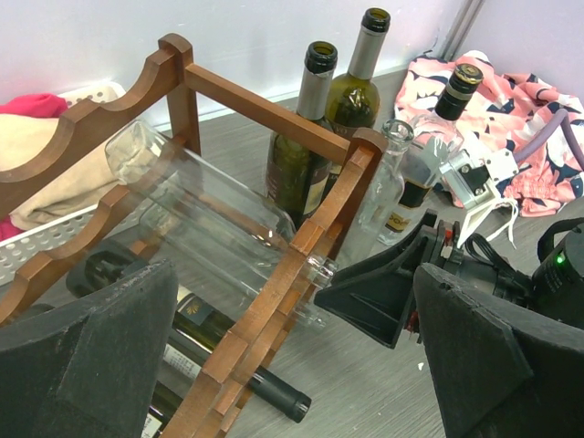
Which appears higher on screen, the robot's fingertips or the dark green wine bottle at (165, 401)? the robot's fingertips
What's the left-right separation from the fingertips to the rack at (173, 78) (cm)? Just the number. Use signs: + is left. 11.9
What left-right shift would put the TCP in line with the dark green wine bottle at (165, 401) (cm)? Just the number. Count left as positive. 12.7
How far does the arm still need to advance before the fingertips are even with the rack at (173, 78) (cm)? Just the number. 26.5
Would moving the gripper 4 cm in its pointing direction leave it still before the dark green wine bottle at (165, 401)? nope
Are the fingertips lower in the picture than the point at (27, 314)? nope
